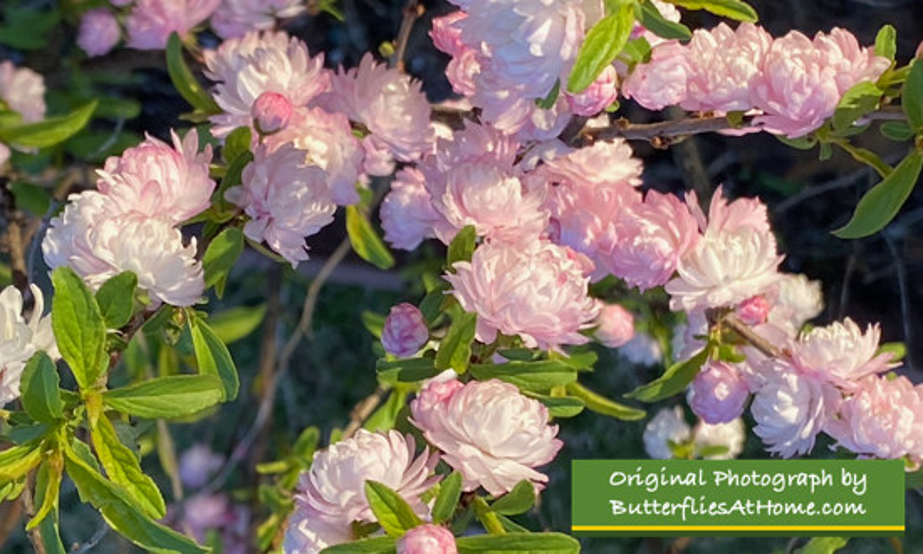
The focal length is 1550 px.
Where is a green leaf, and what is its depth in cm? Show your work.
Position in the image: (166, 397)
Edge pixels: (103, 402), (224, 390)
Span in the image = √((224 − 103)² + (402 − 390)²) = 122 px
Real span ≈ 2.4 cm
Depth = focal length × real span / span in the image = 1550 × 2.4 / 122 = 30.5 cm
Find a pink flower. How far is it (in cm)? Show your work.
Position in the image: (526, 292)
Edge pixels: (445, 276), (598, 309)
Span in the image = √((598 − 445)² + (309 − 276)²) = 157 px
Real span ≈ 3.2 cm
Depth = focal length × real span / span in the image = 1550 × 3.2 / 157 = 31.6 cm
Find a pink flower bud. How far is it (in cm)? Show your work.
Position in the image: (719, 393)
Edge pixels: (714, 423), (720, 361)
Span in the image = √((720 − 714)² + (423 − 361)²) = 62 px
Real span ≈ 1.4 cm
Depth = focal length × real span / span in the image = 1550 × 1.4 / 62 = 35.0 cm
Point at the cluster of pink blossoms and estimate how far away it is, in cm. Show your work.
Position in the image: (757, 74)
Edge pixels: (623, 84), (888, 64)
Span in the image = √((888 − 623)² + (84 − 64)²) = 266 px
Real span ≈ 5.6 cm
Depth = focal length × real span / span in the image = 1550 × 5.6 / 266 = 32.6 cm
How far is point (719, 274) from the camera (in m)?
0.342
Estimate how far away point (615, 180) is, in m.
0.364
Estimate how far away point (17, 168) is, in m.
0.479
